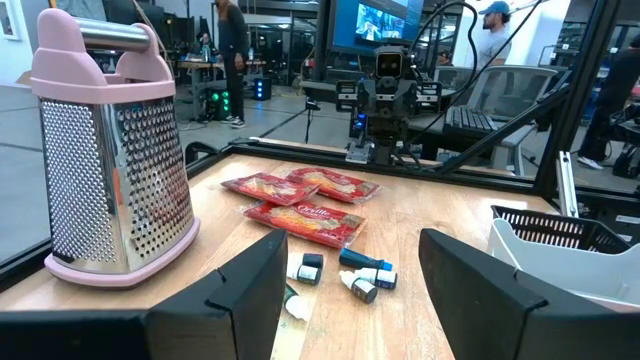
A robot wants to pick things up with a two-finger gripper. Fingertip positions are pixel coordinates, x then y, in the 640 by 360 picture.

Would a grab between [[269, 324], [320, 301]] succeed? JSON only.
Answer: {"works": true}

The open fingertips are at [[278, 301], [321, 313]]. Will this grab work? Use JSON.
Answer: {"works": true}

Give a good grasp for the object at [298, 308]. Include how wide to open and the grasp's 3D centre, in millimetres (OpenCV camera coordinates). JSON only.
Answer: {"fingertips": [[278, 318], [310, 305]], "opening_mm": 37, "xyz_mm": [-28, 128, 324]}

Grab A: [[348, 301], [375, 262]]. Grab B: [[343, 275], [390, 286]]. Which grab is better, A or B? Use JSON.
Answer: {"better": "A", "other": "too_narrow"}

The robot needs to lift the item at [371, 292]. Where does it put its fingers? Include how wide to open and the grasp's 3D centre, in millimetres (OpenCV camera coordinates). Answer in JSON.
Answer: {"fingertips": [[330, 273], [404, 288]], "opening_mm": 86, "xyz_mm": [52, 114, 379]}

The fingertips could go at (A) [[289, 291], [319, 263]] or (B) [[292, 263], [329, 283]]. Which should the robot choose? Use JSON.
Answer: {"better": "B", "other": "blocked"}

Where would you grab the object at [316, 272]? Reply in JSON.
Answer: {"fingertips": [[288, 277], [325, 279]]}

